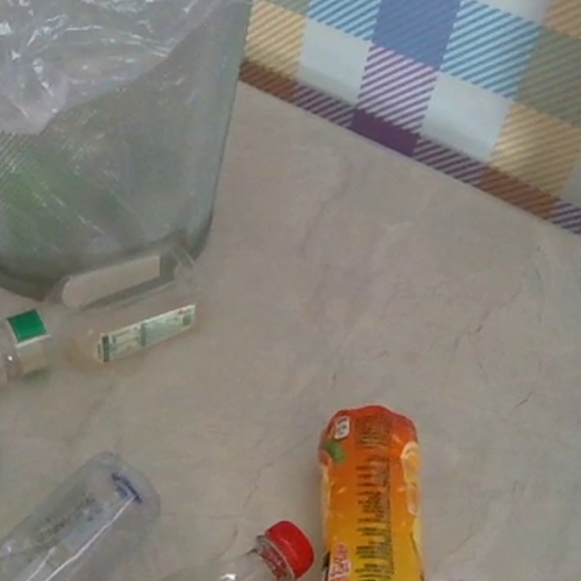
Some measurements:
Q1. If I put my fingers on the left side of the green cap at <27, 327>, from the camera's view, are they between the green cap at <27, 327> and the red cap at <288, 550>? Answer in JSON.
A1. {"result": "no"}

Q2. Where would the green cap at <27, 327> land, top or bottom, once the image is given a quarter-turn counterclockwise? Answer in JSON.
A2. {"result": "bottom"}

